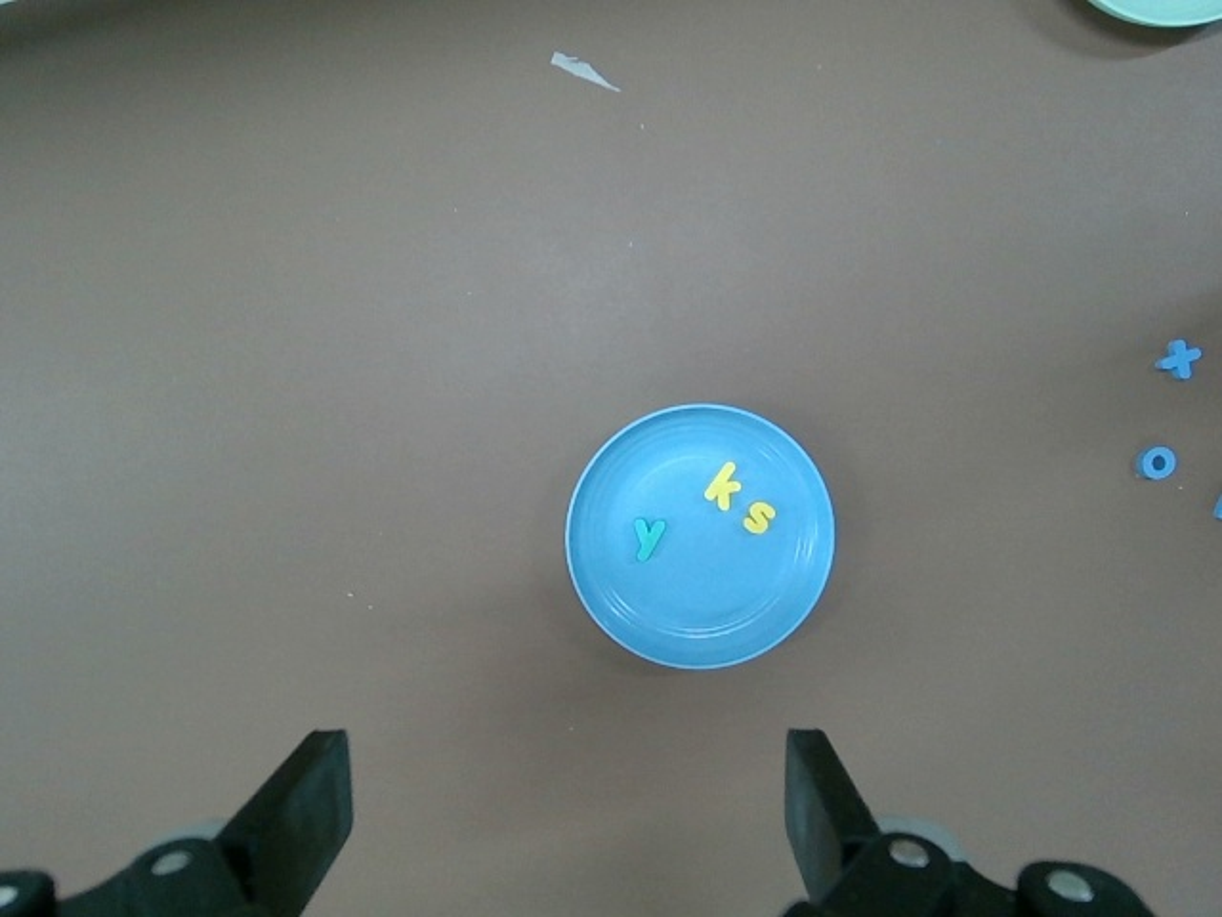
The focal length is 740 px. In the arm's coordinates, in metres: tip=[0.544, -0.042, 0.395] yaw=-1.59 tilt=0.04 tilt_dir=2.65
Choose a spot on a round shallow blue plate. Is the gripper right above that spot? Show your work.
Round shallow blue plate: at (701, 524)
Where the gripper would land: (613, 485)
Error right in the image ~ 0.067 m
Error up in the image ~ -0.031 m
Image right, in the arm's axes = (cos(yaw), sin(yaw)) = (cos(-1.59), sin(-1.59)) = (-0.019, -1.000)
Image up, in the arm's axes = (-sin(yaw), cos(yaw)) = (1.000, -0.019)
Move = error right * image right + error up * image up = 0.067 * (-0.019, -1.000) + (-0.031) * (1.000, -0.019) = (-0.032, -0.066) m
New position = tip + move = (0.544, -0.042) + (-0.032, -0.066) = (0.512, -0.108) m
Length of the move = sqrt((-0.032)**2 + (-0.066)**2) = 0.073 m
Lined up (within 0.02 m)? 0.073 >= 0.02, so no
